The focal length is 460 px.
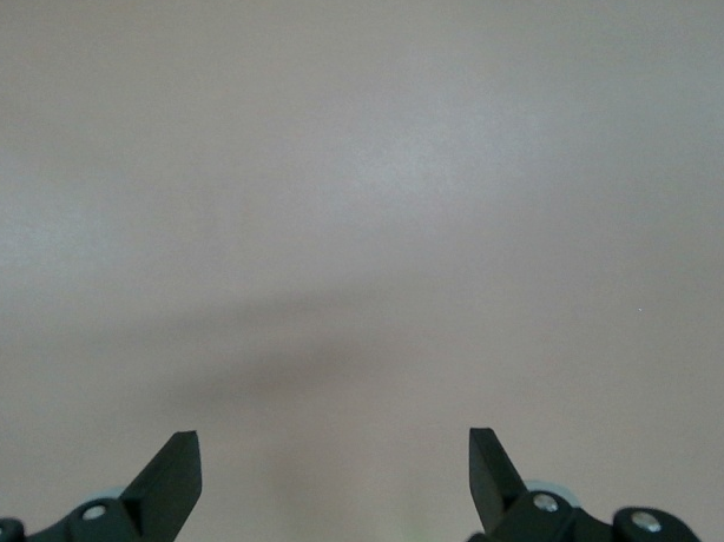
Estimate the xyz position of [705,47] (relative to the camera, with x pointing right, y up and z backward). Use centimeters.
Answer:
(45.8, 29.8, -60.1)

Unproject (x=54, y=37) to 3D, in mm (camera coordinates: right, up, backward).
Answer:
(-408, 311, -604)

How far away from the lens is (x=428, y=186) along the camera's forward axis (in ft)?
2.046

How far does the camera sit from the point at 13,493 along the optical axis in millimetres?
673

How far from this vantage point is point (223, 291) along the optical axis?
0.641 meters

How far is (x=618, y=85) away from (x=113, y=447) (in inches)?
34.48

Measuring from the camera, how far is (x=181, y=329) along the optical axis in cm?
64.7

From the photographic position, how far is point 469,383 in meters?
0.654

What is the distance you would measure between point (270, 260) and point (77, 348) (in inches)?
12.11

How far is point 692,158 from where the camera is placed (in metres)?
0.617

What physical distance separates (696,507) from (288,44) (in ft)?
2.923

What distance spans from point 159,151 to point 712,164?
75.8cm

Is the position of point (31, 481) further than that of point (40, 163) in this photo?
Yes

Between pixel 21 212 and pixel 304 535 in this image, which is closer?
pixel 21 212

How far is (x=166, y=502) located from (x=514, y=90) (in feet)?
2.061

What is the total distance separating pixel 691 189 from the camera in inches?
24.49

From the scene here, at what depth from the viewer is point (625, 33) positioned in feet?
1.968

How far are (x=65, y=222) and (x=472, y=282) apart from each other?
57.3cm

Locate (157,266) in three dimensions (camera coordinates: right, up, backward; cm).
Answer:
(-28.6, 0.6, -63.8)

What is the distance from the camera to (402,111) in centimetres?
61.3

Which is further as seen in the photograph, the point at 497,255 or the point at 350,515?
the point at 350,515
